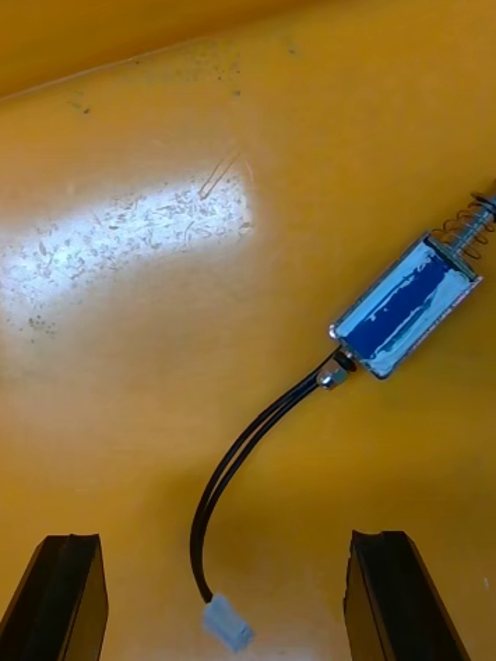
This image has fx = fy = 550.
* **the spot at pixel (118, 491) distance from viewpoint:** 14.0 centimeters
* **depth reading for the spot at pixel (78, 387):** 13.8 centimeters
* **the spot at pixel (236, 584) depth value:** 13.9 centimeters
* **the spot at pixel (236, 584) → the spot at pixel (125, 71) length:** 12.9 centimeters
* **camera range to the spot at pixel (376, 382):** 13.0 centimeters
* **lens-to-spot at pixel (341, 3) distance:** 12.2 centimeters
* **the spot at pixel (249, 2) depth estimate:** 11.8 centimeters
